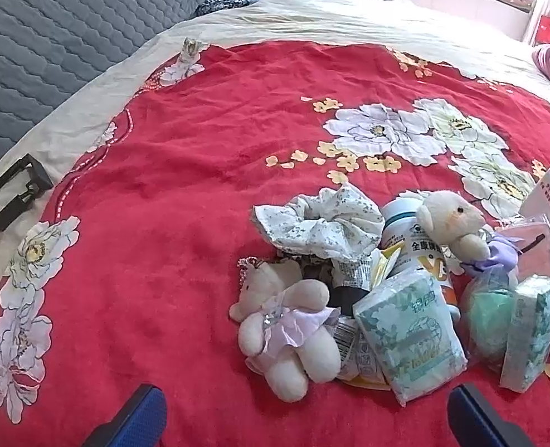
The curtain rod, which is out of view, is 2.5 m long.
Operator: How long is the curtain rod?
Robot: The curtain rod is 2.5 m long.
Operator: What's the camera's distance to the point seen at (x=417, y=247) (millimetres)?
Robot: 243
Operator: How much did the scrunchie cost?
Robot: Can't tell from the photo.
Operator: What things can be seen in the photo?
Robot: Two small plush toys, a floral scrunchie, a white bottle, green-and-white packets and other small items are on a red floral cloth.
Operator: Estimate how far from the lens the floral scrunchie seen at (x=322, y=224) is. In millimetres, please.
Robot: 220
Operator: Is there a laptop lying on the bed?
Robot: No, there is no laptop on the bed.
